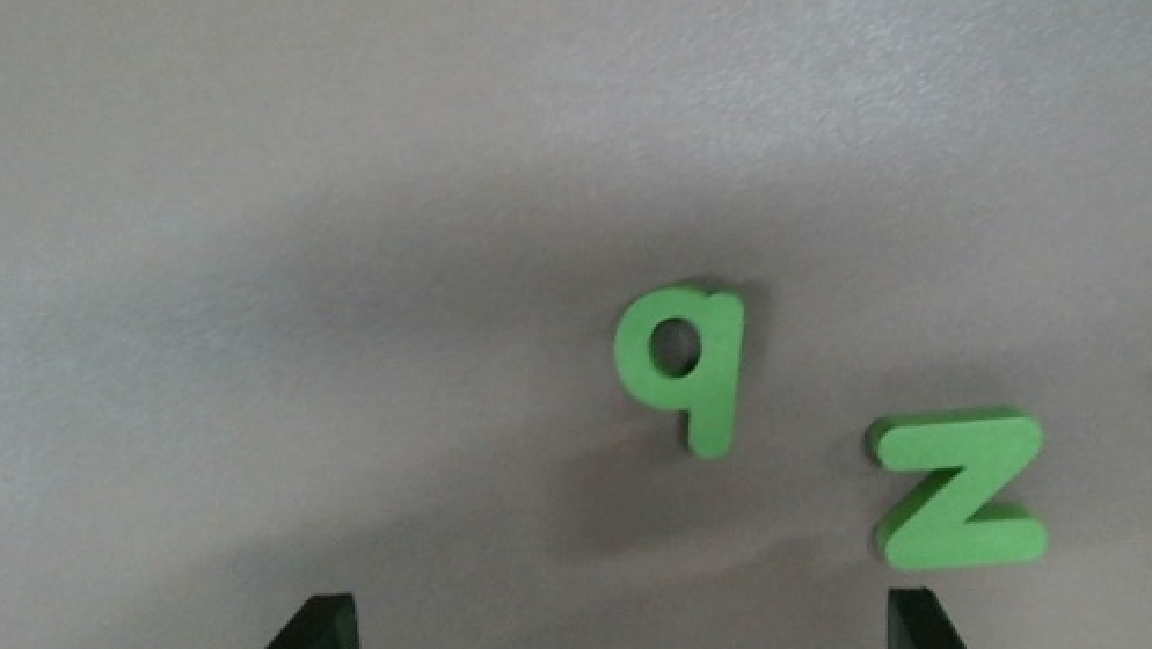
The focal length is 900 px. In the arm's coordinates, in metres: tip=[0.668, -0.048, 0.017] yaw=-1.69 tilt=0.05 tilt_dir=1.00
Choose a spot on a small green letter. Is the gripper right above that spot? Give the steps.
Small green letter: at (703, 390)
Spot straight below the gripper: (635, 558)
Gap right in the picture ≈ 0.015 m
Gap up in the picture ≈ 0.036 m
Picture right, in the arm's axes = (cos(yaw), sin(yaw)) = (cos(-1.69), sin(-1.69)) = (-0.119, -0.993)
Picture up, in the arm's axes = (-sin(yaw), cos(yaw)) = (0.993, -0.119)
Move = gap right · picture right + gap up · picture up = 0.015 · (-0.119, -0.993) + 0.036 · (0.993, -0.119) = (0.034, -0.019) m
New position = tip + move = (0.668, -0.048) + (0.034, -0.019) = (0.702, -0.067) m
Length of the move = √(0.034² + (-0.019)²) = 0.039 m
Lined up (within 0.02 m)? 0.039 ≥ 0.02, so no
